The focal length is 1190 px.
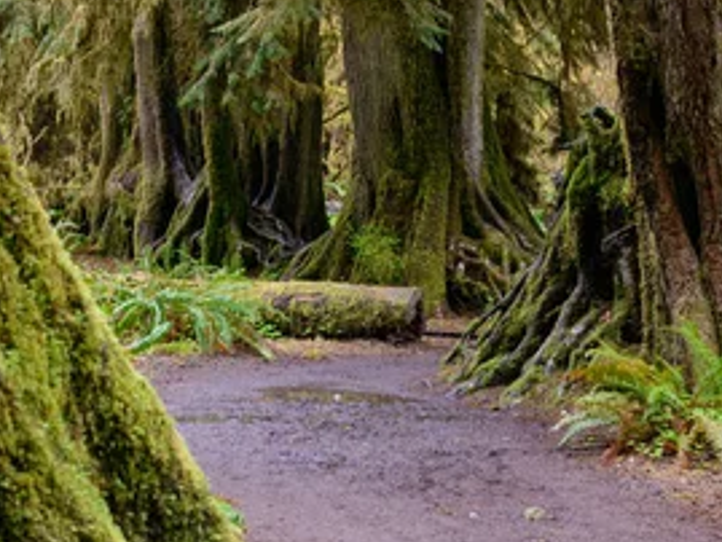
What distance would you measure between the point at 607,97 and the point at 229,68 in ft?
44.8

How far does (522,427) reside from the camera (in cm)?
846

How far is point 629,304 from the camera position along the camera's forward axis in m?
9.42

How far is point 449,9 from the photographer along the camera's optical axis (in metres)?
15.7

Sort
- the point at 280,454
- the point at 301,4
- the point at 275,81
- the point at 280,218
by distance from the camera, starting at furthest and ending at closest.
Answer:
the point at 280,218, the point at 275,81, the point at 301,4, the point at 280,454

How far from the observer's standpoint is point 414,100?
1597 cm

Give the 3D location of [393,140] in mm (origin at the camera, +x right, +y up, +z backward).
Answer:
(424, 1748, -16172)

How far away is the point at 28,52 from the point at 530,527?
17.4 metres

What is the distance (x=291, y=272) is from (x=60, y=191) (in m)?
9.68

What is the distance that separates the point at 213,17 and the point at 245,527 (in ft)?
38.5

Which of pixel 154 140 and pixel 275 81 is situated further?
pixel 154 140

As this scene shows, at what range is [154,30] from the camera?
19.0 meters

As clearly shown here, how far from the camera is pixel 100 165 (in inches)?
896

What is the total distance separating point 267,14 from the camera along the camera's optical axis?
1379 centimetres

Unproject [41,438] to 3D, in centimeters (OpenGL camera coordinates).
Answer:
(-97, -51, -357)

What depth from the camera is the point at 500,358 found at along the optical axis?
10.2 metres

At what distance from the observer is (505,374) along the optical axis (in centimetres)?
1007

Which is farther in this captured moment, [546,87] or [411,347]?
[546,87]

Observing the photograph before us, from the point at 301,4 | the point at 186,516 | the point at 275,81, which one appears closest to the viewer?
the point at 186,516

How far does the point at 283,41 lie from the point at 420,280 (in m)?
3.54

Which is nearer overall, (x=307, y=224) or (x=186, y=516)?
(x=186, y=516)

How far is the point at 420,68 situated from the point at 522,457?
30.6 feet

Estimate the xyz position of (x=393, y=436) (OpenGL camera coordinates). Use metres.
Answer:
(0.22, -1.14, -8.26)
